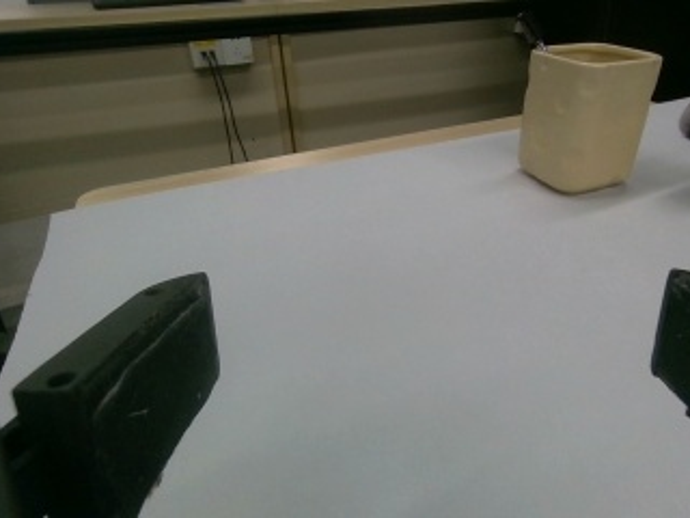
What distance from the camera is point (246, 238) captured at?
0.364 m

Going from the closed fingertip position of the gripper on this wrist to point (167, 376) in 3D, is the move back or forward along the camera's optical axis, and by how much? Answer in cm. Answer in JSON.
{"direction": "back", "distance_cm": 3.3}

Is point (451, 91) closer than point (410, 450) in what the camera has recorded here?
No

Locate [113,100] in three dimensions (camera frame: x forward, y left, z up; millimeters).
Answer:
(1345, 633, 436)

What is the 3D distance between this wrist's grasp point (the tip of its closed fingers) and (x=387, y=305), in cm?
17.4

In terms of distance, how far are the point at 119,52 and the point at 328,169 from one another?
1.107 metres

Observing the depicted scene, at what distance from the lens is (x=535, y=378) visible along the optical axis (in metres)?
0.227

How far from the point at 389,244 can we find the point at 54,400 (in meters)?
0.291

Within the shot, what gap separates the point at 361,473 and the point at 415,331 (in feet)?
0.296

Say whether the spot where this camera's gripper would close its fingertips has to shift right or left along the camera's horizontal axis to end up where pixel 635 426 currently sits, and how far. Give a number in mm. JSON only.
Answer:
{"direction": "right", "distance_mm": 111}

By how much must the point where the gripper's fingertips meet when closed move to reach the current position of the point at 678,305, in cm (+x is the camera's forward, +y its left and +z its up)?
(-3.3, -4.0, -0.1)

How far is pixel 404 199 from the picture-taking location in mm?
402

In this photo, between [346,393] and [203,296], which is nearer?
[203,296]

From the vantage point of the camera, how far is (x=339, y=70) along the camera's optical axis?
5.053ft

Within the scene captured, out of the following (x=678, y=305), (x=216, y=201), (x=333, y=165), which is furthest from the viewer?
(x=333, y=165)

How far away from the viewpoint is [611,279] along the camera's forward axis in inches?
11.30

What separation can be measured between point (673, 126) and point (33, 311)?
645 mm

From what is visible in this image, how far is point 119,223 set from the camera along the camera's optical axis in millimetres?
401

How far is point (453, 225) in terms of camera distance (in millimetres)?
359

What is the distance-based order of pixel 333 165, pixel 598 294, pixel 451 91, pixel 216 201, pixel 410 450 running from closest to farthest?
1. pixel 410 450
2. pixel 598 294
3. pixel 216 201
4. pixel 333 165
5. pixel 451 91

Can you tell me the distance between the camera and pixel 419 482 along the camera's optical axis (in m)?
0.189

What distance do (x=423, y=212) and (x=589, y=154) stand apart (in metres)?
0.143

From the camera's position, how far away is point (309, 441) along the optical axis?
0.691 feet

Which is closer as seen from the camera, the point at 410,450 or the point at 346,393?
the point at 410,450

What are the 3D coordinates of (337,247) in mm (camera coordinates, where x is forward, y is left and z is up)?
(345, 5, 9)

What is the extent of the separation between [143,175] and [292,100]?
1.684 feet

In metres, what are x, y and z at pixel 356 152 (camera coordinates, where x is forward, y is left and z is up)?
(0.562, -0.015, 0.128)
